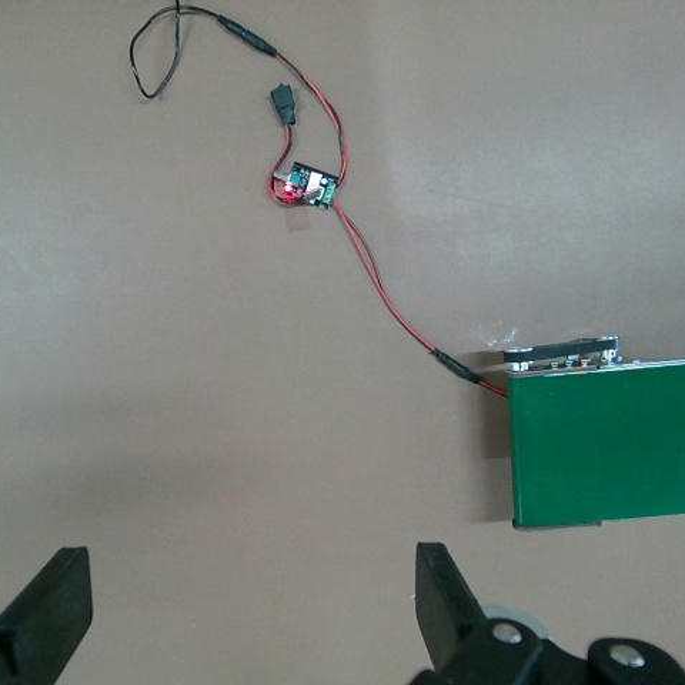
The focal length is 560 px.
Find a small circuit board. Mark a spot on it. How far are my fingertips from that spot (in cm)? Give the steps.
Where the fingertips would meet: pixel (256, 557), depth ≈ 16.4 cm
Small circuit board: pixel (313, 186), depth ≈ 56.4 cm
Forward = object depth - fingertip depth = 56.4 - 16.4 = 40.0 cm
Right of the fingertips ≈ 3.3 cm
Down from the fingertips ≈ -22.8 cm
Straight-line distance = √(forward² + right² + down²) = √(40.0² + 3.3² + (-22.8)²) = 46.2 cm
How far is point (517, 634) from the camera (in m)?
0.103
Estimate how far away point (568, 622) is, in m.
0.619
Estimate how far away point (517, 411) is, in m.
0.529
